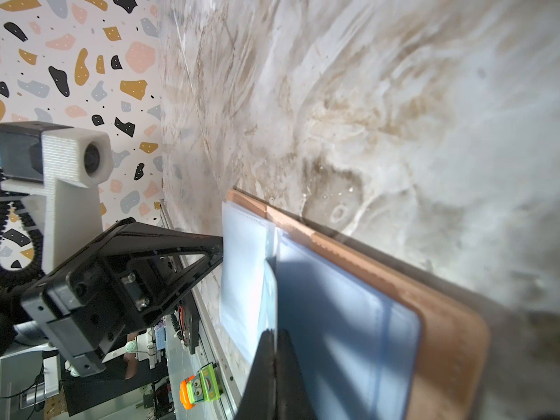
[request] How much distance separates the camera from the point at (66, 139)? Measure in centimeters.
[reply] 13.2 centimeters
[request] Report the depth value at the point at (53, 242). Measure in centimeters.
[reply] 14.3 centimeters
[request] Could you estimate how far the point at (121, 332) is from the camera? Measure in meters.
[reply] 0.172 meters
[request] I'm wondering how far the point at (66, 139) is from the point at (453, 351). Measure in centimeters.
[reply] 19.3 centimeters
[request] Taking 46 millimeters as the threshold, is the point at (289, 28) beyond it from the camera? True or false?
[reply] true
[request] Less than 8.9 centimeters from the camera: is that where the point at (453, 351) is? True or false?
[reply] true
